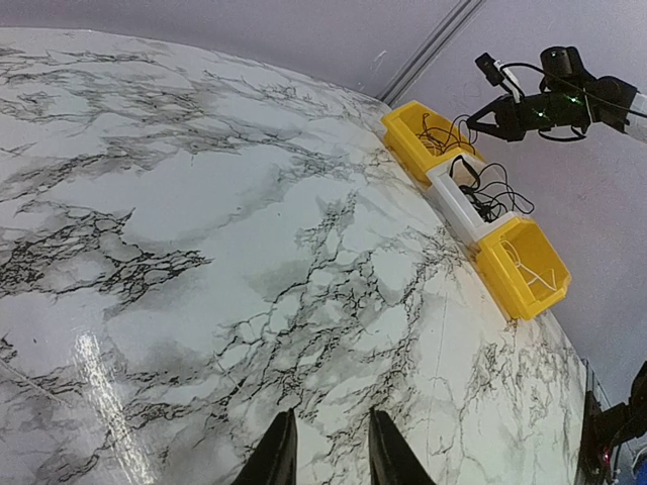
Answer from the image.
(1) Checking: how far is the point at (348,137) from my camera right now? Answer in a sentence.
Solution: The estimated depth of the point at (348,137) from the camera is 439 mm.
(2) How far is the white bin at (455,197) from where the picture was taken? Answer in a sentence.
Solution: From the look of it, the white bin at (455,197) is 431 mm from the camera.
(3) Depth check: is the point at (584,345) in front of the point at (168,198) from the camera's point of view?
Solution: no
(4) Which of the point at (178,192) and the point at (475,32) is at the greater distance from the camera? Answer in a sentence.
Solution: When the point at (178,192) and the point at (475,32) are compared by camera distance, the farther is the point at (475,32).
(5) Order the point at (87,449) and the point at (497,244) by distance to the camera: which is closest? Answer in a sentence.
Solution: Between the point at (87,449) and the point at (497,244), the one closer to the camera is the point at (87,449).
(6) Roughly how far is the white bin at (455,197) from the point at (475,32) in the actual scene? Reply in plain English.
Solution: Straight-line distance, the white bin at (455,197) to the point at (475,32): 455 mm.
